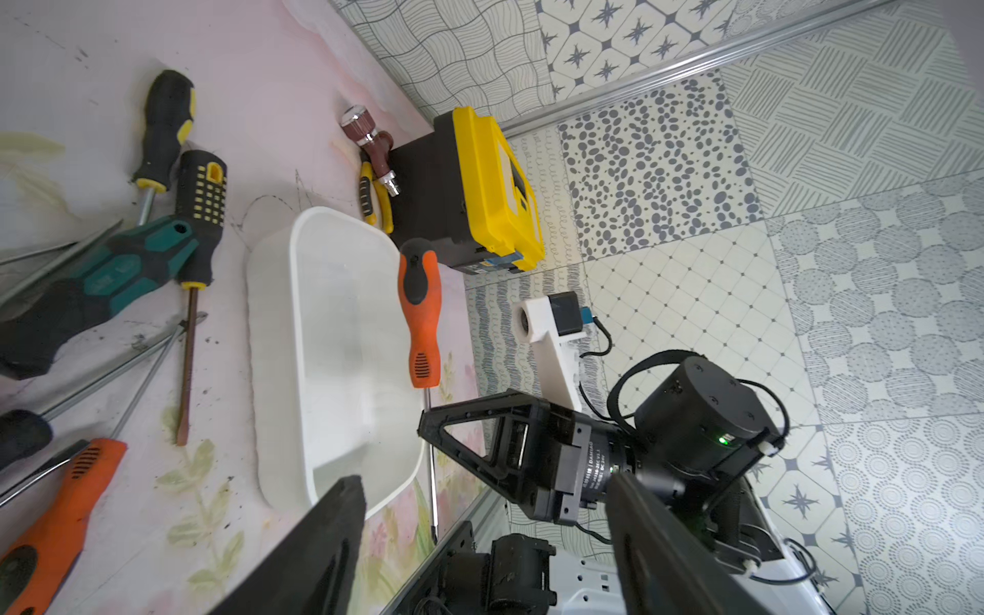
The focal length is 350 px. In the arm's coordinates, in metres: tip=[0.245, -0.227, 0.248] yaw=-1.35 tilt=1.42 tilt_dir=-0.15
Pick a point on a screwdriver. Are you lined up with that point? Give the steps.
Screwdriver: pixel (200, 206)
Where the gripper would land if it went straight down: (36, 542)
Gap right in the picture ≈ -0.042 m (as if seen from straight overhead; perspective puts the point's pixel right of the landing spot)
Gap up in the picture ≈ 0.178 m
Picture right, in the arm's axes = (cos(yaw), sin(yaw)) = (cos(-1.35), sin(-1.35)) = (0.219, -0.976)
Picture up, in the arm's axes = (-sin(yaw), cos(yaw)) = (0.976, 0.219)
Move = gap right × picture right + gap up × picture up = -0.042 × (0.219, -0.976) + 0.178 × (0.976, 0.219) = (0.165, 0.080) m
New position = tip + move = (0.245, -0.227) + (0.165, 0.080) = (0.410, -0.147) m
Length of the move = √(0.165² + 0.080²) = 0.183 m
Lined up (within 0.02 m)? 0.183 ≥ 0.02, so no
